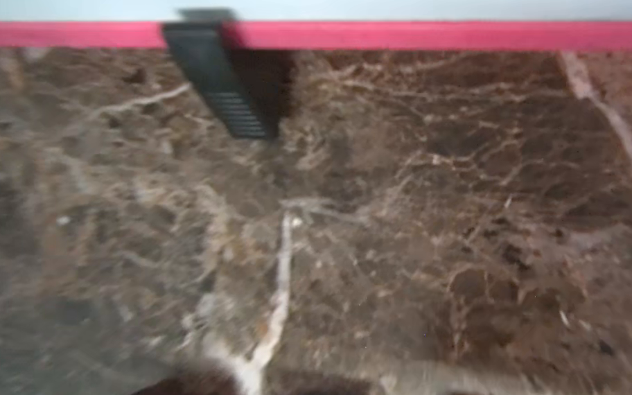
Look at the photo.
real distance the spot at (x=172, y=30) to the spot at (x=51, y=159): 3.2 inches.
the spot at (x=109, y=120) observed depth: 6.5 inches.
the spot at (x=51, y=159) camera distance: 6.9 inches.
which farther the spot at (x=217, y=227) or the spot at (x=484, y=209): The spot at (x=217, y=227).
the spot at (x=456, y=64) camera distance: 4.7 inches.
